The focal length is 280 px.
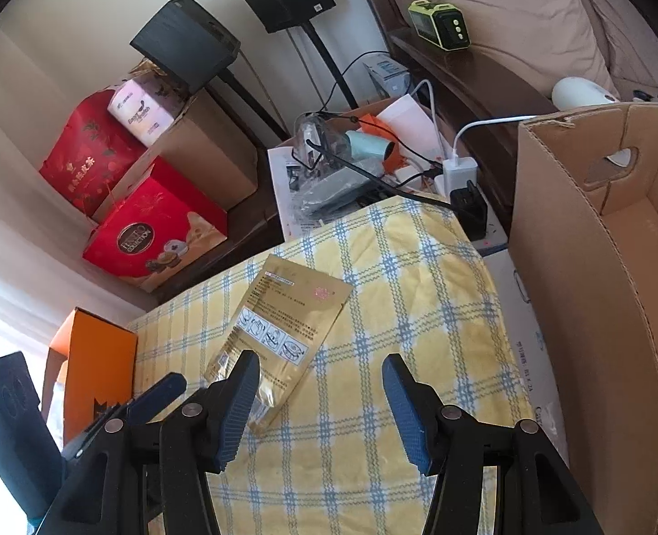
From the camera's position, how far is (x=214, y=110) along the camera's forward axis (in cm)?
59.0

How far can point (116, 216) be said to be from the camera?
1.504ft

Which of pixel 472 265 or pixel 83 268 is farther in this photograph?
pixel 83 268

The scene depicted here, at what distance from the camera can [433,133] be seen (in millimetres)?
494

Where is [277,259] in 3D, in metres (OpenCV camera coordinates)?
(-0.043, -0.007, 0.233)

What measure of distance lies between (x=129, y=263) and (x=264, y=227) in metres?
0.368

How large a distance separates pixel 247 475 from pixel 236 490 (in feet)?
0.061

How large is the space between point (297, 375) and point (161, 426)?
11.8cm

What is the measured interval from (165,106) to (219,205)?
286 mm

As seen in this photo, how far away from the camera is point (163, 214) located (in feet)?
1.643

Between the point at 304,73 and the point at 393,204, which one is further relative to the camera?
the point at 304,73

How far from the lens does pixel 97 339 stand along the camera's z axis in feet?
0.750

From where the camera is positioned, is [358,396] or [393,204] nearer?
[358,396]

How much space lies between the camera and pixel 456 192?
0.324 m

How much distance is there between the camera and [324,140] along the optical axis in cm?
51.0

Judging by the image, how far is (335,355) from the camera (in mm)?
172

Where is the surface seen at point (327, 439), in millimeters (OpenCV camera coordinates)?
(0, 104, 146)
